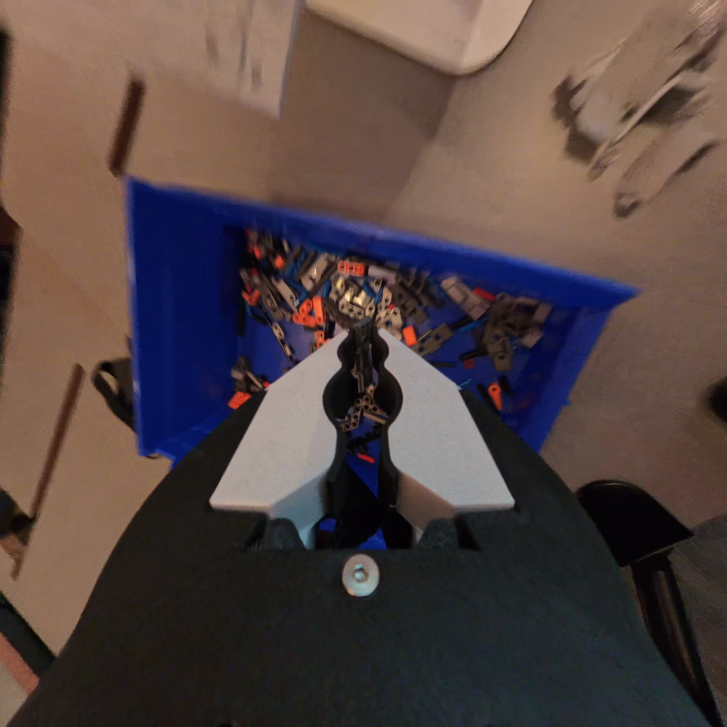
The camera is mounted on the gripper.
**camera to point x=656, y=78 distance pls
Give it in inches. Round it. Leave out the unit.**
6

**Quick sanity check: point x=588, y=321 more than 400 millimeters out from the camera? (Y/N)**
N

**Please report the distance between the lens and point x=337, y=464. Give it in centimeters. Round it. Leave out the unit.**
7

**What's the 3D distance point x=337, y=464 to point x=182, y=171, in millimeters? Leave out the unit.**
344

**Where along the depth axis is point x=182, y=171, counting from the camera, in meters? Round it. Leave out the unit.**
0.29

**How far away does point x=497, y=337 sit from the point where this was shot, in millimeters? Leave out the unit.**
232

